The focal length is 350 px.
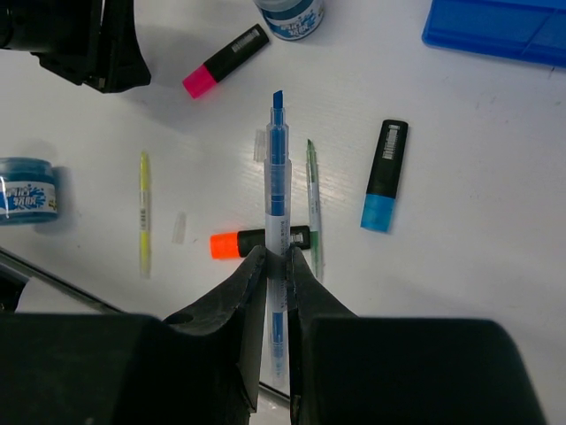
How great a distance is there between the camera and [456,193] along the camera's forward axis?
31.6 centimetres

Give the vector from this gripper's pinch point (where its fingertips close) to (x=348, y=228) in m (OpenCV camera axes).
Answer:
(0.063, -0.001, 0.190)

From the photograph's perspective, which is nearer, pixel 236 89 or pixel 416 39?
pixel 416 39

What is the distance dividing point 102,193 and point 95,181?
1.7 cm

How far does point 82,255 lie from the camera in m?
0.42

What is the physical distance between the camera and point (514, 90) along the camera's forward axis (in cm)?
30.8

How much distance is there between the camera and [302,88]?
1.178 ft

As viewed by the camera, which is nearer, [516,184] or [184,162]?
[516,184]

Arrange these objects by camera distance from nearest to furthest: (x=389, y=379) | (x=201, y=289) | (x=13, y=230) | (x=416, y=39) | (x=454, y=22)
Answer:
(x=389, y=379)
(x=454, y=22)
(x=416, y=39)
(x=201, y=289)
(x=13, y=230)

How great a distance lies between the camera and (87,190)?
42.4cm

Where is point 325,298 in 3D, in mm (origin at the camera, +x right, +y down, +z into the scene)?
(9, 23, 90)

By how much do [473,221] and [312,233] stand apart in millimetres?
148

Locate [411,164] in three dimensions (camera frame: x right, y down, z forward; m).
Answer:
(0.114, -0.043, 0.327)

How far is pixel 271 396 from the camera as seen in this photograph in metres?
0.11

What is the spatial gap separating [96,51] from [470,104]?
0.34m

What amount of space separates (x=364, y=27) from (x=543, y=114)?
18.4cm

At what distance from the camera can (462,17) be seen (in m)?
0.28

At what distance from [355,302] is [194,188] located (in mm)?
210

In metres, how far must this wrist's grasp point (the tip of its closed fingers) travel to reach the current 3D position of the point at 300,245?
0.19

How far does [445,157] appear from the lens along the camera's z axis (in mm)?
320

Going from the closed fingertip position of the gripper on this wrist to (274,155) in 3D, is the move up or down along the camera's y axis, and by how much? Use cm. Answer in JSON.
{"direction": "up", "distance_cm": 3.9}

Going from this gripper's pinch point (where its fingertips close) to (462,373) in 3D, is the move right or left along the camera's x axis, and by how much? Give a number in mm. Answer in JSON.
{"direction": "right", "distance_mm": 22}

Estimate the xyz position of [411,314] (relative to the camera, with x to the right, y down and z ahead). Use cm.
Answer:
(11.2, 9.7, 32.0)

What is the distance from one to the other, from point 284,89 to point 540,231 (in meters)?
0.27

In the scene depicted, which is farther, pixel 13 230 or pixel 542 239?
pixel 13 230

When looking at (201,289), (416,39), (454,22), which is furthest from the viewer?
(201,289)

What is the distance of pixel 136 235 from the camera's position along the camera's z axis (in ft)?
1.32
